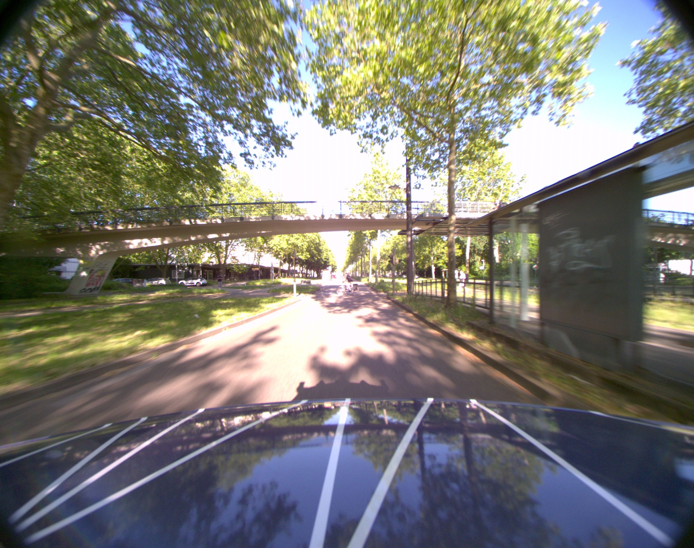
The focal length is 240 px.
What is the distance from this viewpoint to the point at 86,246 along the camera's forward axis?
16.8 m

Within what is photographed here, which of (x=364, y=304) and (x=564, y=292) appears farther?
(x=364, y=304)

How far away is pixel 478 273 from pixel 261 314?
63825mm

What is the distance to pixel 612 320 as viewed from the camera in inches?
108

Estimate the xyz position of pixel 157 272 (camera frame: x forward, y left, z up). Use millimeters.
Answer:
(50938, 39821, 911)

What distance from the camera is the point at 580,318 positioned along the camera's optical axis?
10.2 feet

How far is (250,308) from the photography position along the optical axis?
1136 cm

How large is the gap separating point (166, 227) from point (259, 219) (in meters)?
6.14

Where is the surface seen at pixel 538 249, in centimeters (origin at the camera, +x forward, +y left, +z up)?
(375, -292, 42)

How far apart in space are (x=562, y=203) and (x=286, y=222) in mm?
15924

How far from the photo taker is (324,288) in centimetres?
2916

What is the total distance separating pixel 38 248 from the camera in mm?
16564

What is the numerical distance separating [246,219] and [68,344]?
12060 millimetres

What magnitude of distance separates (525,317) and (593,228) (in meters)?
2.82

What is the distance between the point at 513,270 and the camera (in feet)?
14.7

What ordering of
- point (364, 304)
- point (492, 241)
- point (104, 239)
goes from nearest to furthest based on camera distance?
1. point (492, 241)
2. point (364, 304)
3. point (104, 239)

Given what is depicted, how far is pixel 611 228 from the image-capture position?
273cm

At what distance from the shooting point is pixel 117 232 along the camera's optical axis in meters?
16.5

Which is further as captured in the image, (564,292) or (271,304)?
(271,304)

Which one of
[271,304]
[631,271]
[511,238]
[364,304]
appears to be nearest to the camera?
[631,271]

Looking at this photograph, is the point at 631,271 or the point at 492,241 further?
the point at 492,241

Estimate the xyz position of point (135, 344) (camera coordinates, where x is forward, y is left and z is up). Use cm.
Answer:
(558, 487, -154)

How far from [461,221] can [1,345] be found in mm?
20002
